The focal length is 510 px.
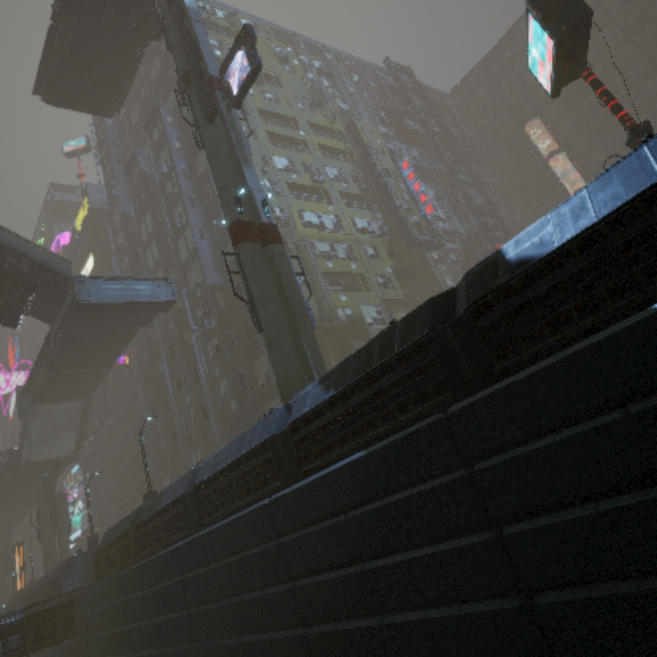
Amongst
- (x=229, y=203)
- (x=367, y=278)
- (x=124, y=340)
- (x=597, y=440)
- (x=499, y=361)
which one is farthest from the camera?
(x=367, y=278)

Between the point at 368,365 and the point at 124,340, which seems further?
the point at 124,340

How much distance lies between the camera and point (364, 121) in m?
52.3

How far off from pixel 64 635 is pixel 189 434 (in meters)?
14.5

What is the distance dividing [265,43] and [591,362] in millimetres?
55354

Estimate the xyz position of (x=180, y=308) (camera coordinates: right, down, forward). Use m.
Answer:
(-12.19, -1.77, 40.72)

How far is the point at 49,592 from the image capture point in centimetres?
3321

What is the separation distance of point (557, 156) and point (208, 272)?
49.6 m

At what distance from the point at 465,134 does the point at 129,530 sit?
68.5m

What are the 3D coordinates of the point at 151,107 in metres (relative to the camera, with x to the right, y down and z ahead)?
(-17.03, -21.30, 45.50)

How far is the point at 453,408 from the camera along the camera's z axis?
29.1 ft

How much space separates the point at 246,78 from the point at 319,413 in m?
16.0

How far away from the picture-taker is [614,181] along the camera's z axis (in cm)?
750

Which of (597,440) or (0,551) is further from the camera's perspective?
(0,551)

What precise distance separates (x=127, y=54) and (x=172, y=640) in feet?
105

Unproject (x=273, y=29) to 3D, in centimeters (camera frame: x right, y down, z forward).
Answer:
(-632, -3438, 5428)

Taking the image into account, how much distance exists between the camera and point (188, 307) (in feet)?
121

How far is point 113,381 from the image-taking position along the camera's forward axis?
5703 cm

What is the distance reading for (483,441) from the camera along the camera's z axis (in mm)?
8446

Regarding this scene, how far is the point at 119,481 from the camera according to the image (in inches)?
2059

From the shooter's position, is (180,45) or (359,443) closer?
(359,443)

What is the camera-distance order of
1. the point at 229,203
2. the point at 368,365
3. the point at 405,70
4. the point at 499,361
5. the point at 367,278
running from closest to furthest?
the point at 499,361 → the point at 368,365 → the point at 229,203 → the point at 367,278 → the point at 405,70

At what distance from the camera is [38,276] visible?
1049 inches
